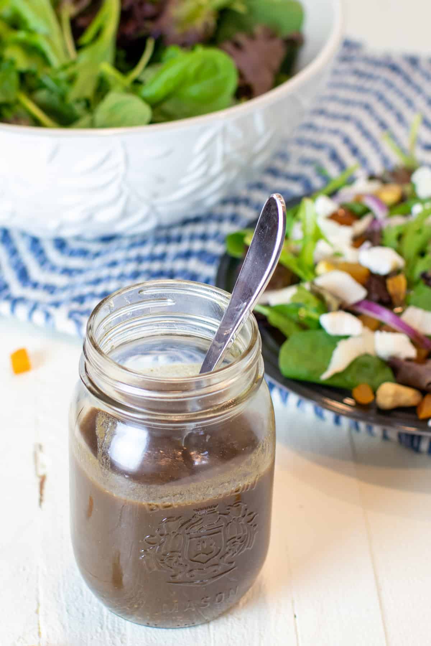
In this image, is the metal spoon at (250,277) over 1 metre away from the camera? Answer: nope
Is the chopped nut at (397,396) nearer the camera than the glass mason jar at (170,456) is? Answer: nope
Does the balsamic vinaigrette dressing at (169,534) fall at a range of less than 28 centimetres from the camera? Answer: nope
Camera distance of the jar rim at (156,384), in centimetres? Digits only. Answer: 41.6
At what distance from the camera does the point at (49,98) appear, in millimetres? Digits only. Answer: 694
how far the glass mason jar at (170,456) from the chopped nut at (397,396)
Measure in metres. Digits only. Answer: 0.155
